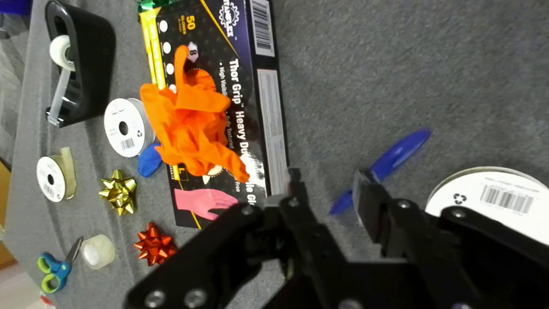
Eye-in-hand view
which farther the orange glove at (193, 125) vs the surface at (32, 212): the surface at (32, 212)
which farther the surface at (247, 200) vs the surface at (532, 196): the surface at (247, 200)
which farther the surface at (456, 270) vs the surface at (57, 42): the surface at (57, 42)
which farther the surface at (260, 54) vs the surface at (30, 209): the surface at (30, 209)
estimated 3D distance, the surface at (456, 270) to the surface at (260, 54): 25.7 cm
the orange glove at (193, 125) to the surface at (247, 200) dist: 9.5 cm
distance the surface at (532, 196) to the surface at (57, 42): 53.5 cm
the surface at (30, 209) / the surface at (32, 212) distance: 0.9 cm
